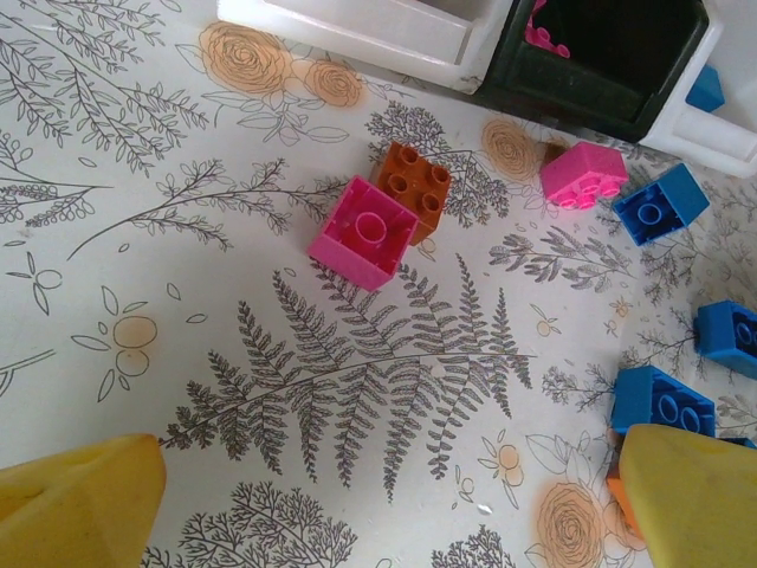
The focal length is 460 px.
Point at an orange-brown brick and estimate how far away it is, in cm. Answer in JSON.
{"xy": [408, 178], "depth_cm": 19.7}
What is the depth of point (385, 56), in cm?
19.8
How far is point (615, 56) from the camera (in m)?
0.283
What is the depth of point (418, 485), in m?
0.177
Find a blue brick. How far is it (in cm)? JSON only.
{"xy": [666, 206], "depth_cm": 27.0}
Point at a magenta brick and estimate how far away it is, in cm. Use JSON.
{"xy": [589, 172], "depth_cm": 23.6}
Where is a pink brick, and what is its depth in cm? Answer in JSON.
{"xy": [361, 243], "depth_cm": 17.4}
